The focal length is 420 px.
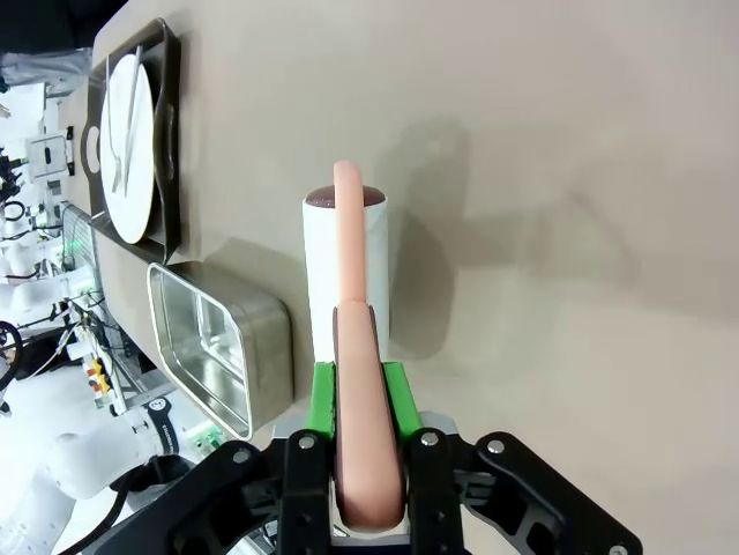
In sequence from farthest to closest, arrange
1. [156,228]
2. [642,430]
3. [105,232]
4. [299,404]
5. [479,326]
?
[105,232] > [156,228] > [299,404] > [479,326] > [642,430]

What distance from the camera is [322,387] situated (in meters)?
0.133

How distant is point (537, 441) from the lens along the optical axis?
216mm

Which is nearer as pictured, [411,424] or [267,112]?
[411,424]

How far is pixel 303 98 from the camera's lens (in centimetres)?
27.1

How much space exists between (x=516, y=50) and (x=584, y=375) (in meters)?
0.164

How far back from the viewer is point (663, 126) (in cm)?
13.9

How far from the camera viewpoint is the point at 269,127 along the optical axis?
300mm

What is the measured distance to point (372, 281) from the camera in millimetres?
198

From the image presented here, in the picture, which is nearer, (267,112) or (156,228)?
(267,112)

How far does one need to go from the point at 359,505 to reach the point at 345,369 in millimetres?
50

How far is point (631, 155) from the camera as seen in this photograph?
6.01 inches

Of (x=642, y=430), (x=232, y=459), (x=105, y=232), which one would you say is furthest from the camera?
(x=105, y=232)

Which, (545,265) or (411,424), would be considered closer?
(411,424)

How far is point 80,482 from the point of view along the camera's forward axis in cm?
56.4

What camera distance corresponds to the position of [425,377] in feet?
0.848

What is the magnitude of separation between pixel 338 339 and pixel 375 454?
5.7 centimetres

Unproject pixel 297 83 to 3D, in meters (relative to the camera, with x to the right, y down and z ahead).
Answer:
(-0.052, -0.142, 0.271)

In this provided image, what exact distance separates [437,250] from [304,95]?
145mm

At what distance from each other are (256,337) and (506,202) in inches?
7.87

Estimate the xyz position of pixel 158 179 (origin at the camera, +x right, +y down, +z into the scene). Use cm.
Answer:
(-22.5, -11.1, 39.6)

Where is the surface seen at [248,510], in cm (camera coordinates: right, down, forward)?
(-3.2, 5.9, 9.6)

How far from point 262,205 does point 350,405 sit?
243 millimetres
